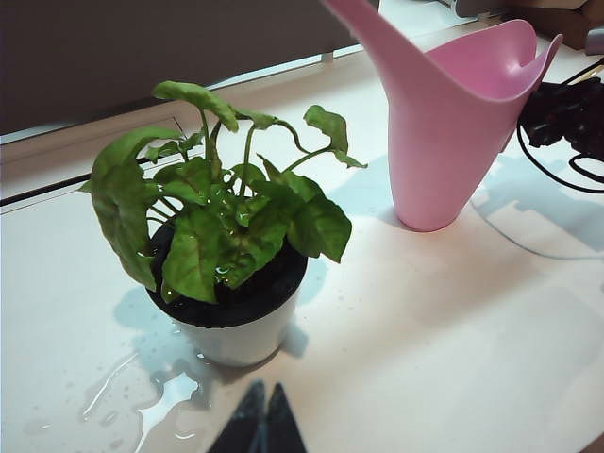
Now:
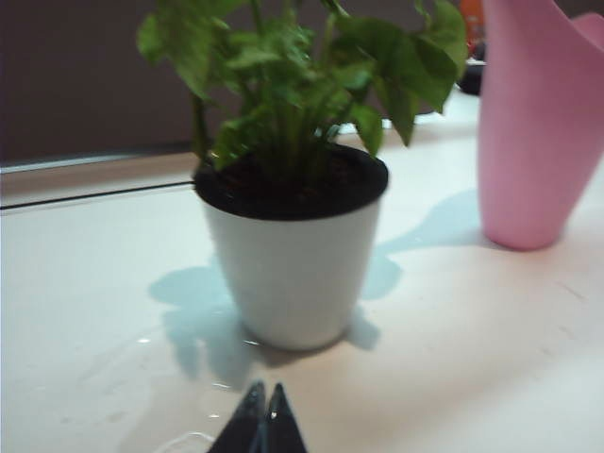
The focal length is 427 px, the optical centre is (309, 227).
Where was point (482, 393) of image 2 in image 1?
[380, 386]
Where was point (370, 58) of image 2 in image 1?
[283, 216]
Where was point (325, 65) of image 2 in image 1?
[246, 230]
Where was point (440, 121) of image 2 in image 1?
hidden
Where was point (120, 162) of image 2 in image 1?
[42, 137]
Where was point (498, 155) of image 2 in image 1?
[404, 173]
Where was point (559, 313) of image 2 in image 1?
[442, 303]
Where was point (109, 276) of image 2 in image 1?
[73, 302]
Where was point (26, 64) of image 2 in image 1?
out of view
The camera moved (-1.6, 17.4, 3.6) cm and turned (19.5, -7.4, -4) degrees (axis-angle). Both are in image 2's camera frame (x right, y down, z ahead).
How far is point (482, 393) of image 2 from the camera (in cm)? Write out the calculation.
Same point in image 1: (380, 386)
Lens distortion: small
Without the rotation = (380, 386) rotated by (-19.5, 7.4, 4) degrees = (442, 603)
Parallax in y = 603 − 393 = 210 px
Pixels from centre = 603 − 227 = 376 px
Depth = (focal length × move down − pixels from centre × move ahead) / parallax = (427 × 17.4 − 376 × 3.6) / 210 = (7429.8 − 1353.6) / 210 = 6076.2 / 210 = 28.9 cm
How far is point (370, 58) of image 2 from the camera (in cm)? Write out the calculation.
Same point in image 1: (283, 216)
Lens distortion: small
Without the rotation = (283, 216) rotated by (-19.5, 7.4, 4) degrees = (334, 366)
Parallax in y = 366 − 58 = 308 px
Pixels from centre = 366 − 227 = 139 px
Depth = (focal length × move down − pixels from centre × move ahead) / parallax = (427 × 17.4 − 139 × 3.6) / 308 = (7429.8 − 500.4) / 308 = 6929.4 / 308 = 22.5 cm
